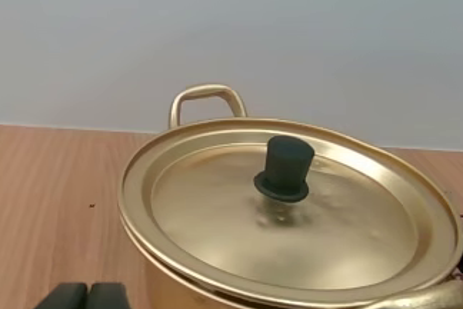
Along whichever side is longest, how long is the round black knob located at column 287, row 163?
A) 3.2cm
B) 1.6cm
A)
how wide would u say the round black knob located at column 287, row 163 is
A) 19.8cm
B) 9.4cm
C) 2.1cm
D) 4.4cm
C)
